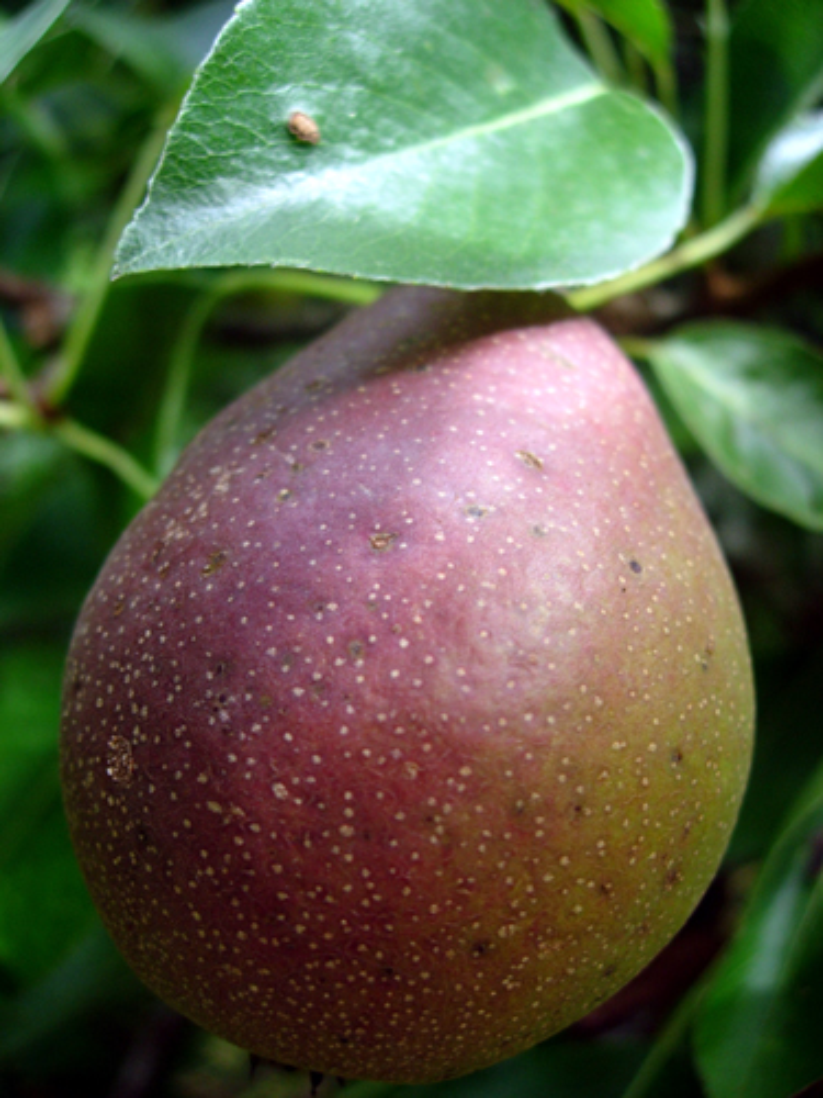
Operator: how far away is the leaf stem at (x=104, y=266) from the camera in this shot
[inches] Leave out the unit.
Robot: 8.4
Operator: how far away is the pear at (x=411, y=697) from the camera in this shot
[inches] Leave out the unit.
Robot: 5.4
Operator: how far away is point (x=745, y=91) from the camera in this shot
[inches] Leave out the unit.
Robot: 8.1
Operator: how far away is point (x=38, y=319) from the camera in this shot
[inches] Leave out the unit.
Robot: 9.6
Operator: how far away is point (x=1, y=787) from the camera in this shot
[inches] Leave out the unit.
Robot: 8.2
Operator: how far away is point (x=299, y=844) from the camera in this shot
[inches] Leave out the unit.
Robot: 5.4
